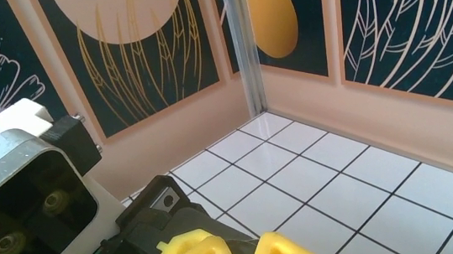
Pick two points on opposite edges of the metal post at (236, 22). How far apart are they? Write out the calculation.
Actual span ≈ 5.1 cm
Edge pixels: (229, 24), (249, 19)
Apparent span = √((249 − 229)² + (24 − 19)²) = 21 px
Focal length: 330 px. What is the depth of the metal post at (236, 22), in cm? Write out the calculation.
Depth = focal length × actual span ÷ apparent span = 330 × 5.1 ÷ 21 = 80.1 cm
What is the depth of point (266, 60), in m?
0.84
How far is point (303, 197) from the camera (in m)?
0.58
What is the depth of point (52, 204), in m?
0.11
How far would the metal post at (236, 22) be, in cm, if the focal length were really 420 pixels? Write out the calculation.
Depth = focal length × actual span ÷ apparent span = 420 × 5.1 ÷ 21 = 102.0 cm
